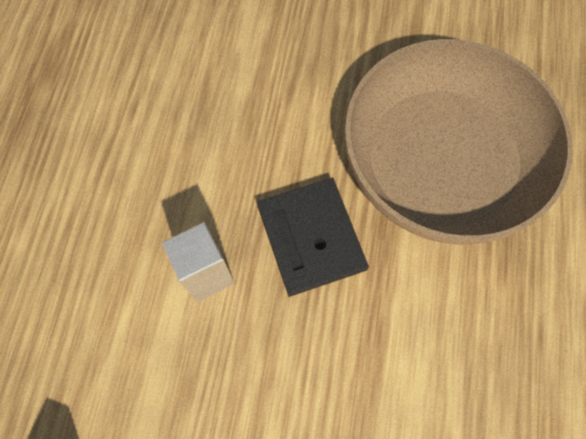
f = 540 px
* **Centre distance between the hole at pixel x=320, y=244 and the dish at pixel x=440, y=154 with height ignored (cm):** 11.4
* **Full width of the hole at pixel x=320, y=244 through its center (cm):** 0.8
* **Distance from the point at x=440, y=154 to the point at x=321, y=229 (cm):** 10.6
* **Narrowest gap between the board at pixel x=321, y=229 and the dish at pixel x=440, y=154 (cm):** 1.4
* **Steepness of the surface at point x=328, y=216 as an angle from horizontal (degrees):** 0
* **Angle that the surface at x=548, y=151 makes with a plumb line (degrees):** 29
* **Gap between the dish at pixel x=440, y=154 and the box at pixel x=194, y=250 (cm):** 9.9
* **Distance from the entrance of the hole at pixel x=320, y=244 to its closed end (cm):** 1.0
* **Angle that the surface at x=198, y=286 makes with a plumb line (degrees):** 0
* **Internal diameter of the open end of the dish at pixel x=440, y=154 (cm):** 14.2
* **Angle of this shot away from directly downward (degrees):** 19
